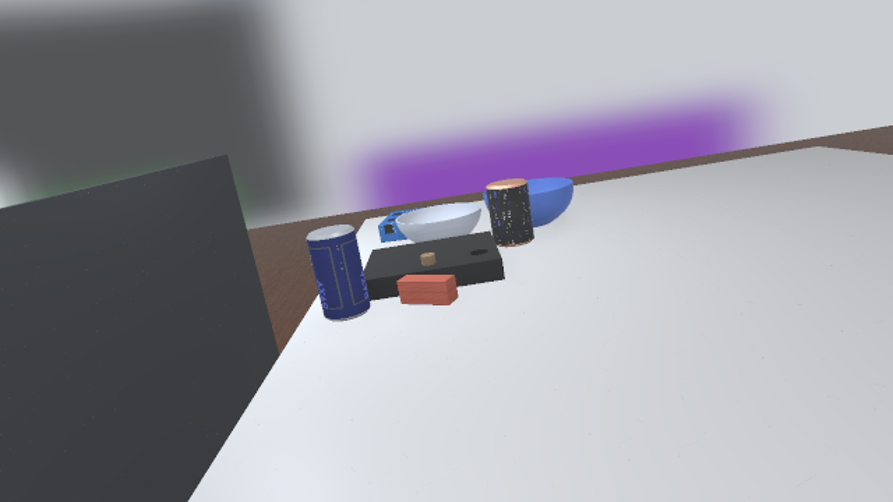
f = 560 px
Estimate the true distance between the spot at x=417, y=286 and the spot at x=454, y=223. 268 mm
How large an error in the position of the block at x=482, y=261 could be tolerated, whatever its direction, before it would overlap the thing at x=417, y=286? 11 mm
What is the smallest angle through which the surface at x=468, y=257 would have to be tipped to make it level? 4 deg
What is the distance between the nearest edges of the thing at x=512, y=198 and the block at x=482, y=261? 11 mm
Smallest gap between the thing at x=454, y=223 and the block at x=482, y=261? 26 mm
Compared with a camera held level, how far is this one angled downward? 15 deg
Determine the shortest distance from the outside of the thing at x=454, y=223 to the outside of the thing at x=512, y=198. 33 mm
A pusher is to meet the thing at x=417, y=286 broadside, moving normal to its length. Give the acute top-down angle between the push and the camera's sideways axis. 61 deg
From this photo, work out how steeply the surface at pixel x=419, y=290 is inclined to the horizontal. 90 deg
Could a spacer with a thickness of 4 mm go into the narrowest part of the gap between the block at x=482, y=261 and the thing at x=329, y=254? yes
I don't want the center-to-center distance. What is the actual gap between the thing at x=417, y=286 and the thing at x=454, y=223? 218 mm
